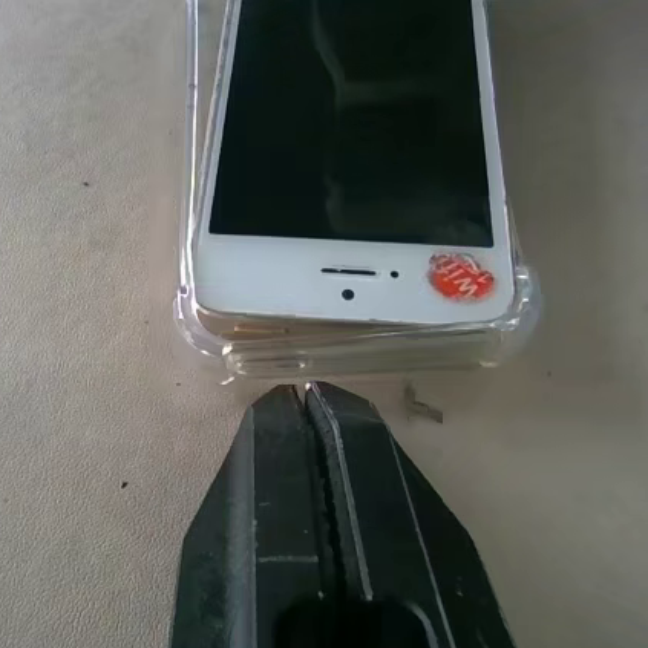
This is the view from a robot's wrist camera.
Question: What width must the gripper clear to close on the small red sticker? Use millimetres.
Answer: 11 mm

